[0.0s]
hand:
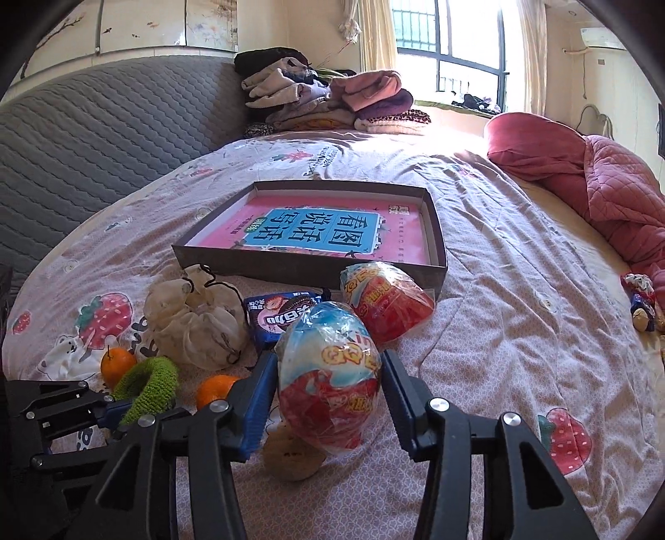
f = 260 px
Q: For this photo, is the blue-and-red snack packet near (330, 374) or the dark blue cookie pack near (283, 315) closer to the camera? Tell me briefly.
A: Looks like the blue-and-red snack packet.
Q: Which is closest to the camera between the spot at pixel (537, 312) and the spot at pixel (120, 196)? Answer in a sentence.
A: The closer one is the spot at pixel (537, 312).
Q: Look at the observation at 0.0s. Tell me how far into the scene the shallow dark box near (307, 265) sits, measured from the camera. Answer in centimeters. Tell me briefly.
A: Maybe 22.8 centimeters.
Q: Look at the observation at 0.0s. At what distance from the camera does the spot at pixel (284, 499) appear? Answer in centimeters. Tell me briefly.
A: Close to 10.4 centimeters.
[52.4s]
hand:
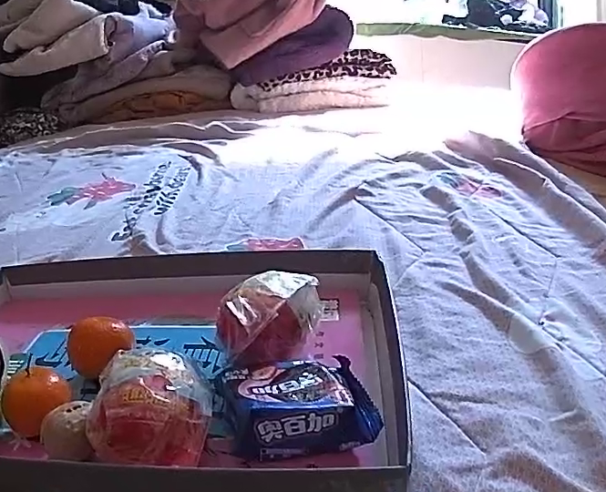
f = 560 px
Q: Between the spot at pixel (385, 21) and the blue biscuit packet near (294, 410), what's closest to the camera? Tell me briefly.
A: Going with the blue biscuit packet near (294, 410).
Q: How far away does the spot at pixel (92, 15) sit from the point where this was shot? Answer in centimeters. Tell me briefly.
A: 124.7 centimeters.
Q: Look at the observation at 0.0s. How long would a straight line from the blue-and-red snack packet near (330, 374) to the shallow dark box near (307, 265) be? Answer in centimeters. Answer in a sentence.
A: It comes to 14.4 centimeters.
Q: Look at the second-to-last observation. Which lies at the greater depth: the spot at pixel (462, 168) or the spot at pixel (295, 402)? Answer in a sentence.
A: The more distant is the spot at pixel (462, 168).
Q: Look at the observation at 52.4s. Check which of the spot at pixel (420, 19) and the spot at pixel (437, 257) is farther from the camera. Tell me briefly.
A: Farther: the spot at pixel (420, 19)
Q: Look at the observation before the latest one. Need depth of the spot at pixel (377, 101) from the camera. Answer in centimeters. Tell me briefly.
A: Close to 94.3 centimeters.
